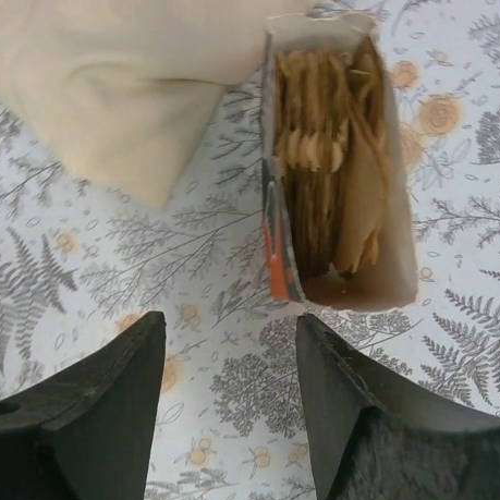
The gap from the gripper tips to the box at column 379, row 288 is around 4in.
